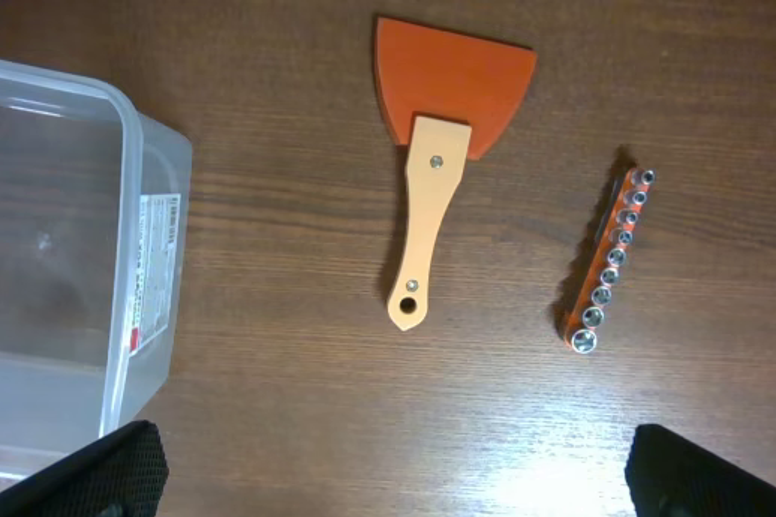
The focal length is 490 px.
**would 11 cm of forward travel leave the gripper short of the orange-bladed spatula at x=453, y=77
Write 1 for yes and 0 for no.**
1

**please estimate depth for the wooden handle at x=441, y=137
Give it in cm.**
28.9

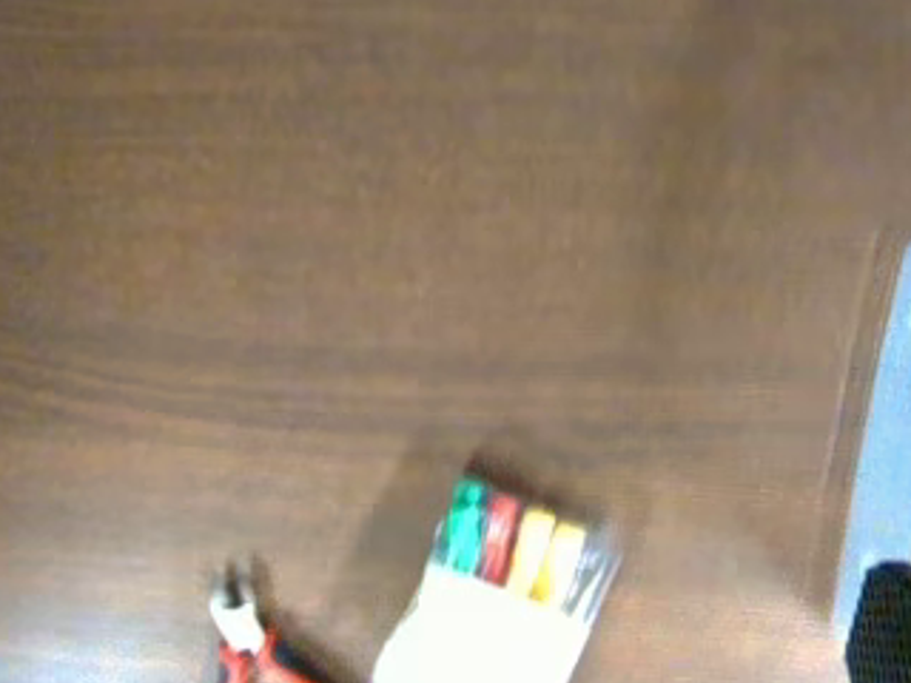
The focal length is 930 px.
**would 9 cm of forward travel leave the gripper short of the pliers at x=251, y=653
Write 1 for yes and 0 for no.**
1

